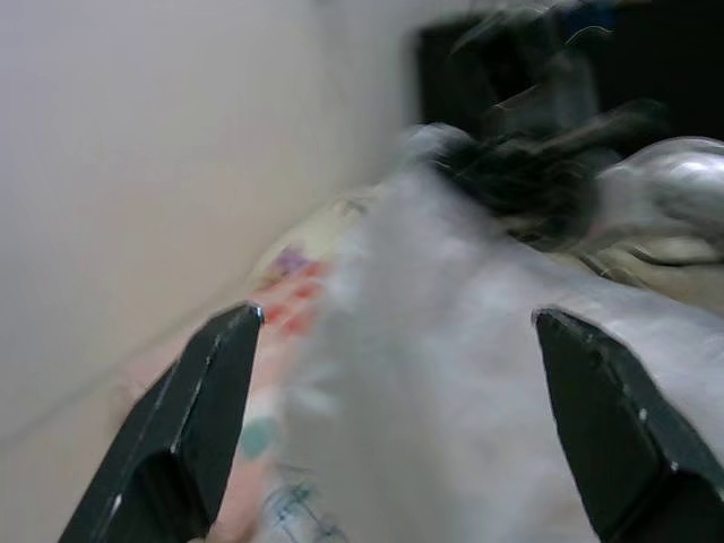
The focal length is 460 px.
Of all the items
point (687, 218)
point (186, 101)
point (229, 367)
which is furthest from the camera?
point (186, 101)

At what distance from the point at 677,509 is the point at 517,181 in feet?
0.78

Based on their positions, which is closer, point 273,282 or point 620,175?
point 620,175

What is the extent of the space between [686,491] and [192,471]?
0.07 m

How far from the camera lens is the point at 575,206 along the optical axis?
0.28 meters

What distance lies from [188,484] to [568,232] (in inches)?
10.70

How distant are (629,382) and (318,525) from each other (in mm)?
360

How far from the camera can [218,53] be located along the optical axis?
0.83 m

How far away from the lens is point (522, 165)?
27.4 centimetres

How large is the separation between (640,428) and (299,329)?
0.62 meters

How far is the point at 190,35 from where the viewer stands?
0.79m

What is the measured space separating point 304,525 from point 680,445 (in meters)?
0.37

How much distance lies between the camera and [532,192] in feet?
0.92

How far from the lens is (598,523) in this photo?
0.07 metres

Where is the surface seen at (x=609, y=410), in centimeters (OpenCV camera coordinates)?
(4.3, 2.5, 8.1)

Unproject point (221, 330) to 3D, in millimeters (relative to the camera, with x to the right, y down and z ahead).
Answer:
(-28, 12, 87)

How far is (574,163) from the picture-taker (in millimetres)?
267

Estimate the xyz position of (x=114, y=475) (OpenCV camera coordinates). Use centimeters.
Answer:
(-3.5, 2.9, 6.2)

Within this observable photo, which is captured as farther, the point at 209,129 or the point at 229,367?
the point at 209,129

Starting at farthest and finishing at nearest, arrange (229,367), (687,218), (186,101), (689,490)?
1. (186,101)
2. (687,218)
3. (229,367)
4. (689,490)

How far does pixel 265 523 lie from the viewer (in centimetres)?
40.3

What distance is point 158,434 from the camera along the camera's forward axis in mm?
66

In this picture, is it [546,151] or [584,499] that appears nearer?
[584,499]
